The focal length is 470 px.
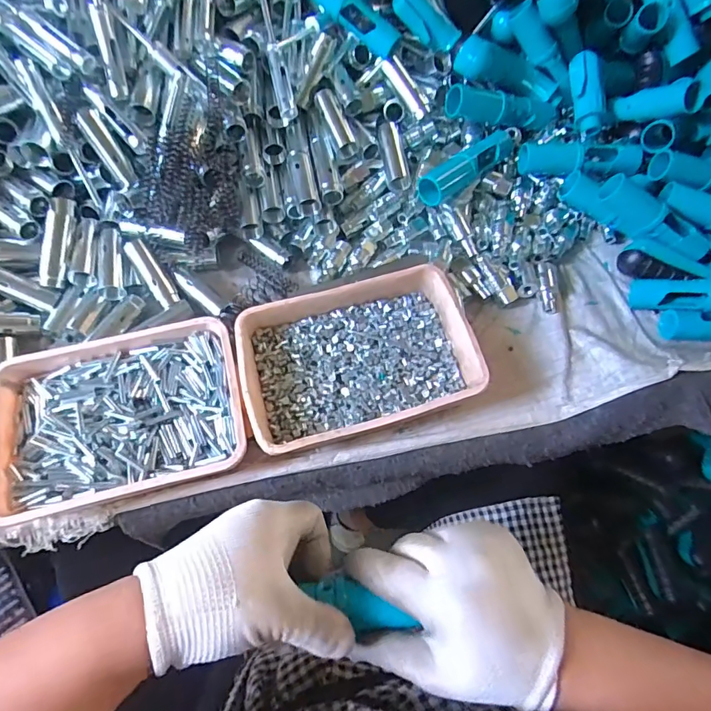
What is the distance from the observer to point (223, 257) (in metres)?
0.504

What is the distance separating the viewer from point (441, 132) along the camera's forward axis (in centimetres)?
52.3

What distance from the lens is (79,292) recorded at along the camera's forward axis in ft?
1.501

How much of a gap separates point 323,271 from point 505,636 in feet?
1.154

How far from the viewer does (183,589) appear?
0.230 meters

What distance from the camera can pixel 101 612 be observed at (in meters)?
0.223

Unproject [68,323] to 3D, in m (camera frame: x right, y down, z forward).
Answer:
(-0.272, -0.030, 0.445)

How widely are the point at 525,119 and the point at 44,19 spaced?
487 mm

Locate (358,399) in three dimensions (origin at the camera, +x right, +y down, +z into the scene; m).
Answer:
(0.003, 0.040, 0.422)

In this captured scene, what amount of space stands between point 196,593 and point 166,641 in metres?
0.023

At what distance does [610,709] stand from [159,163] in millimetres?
541

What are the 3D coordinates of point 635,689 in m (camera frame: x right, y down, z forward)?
(0.160, 0.191, 0.269)

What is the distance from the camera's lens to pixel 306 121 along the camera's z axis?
19.90 inches

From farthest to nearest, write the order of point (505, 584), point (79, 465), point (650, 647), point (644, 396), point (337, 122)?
point (337, 122) → point (644, 396) → point (79, 465) → point (650, 647) → point (505, 584)

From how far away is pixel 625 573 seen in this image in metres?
0.667

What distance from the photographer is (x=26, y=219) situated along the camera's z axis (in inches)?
17.43

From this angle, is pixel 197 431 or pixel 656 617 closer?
pixel 197 431

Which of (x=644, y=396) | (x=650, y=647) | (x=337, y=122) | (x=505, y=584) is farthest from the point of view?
(x=337, y=122)

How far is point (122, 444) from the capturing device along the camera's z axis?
38.9cm

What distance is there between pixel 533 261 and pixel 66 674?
48.3cm

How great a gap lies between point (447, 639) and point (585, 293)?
0.374 m

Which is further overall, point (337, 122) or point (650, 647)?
point (337, 122)

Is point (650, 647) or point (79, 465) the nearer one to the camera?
point (650, 647)
